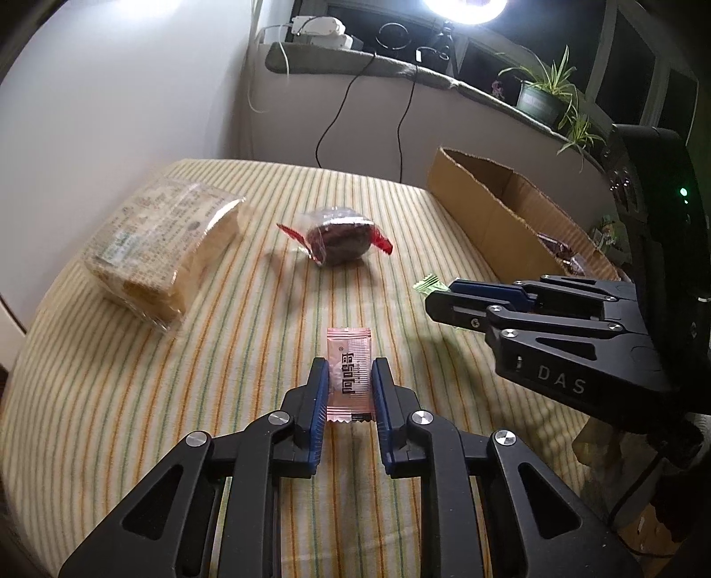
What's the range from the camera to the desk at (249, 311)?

15.6 centimetres

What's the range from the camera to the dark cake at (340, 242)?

18.8 centimetres

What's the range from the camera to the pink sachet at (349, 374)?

12.1 centimetres

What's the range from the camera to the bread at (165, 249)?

13.3 centimetres

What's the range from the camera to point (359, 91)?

47.2 centimetres

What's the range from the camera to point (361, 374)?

12.1 centimetres

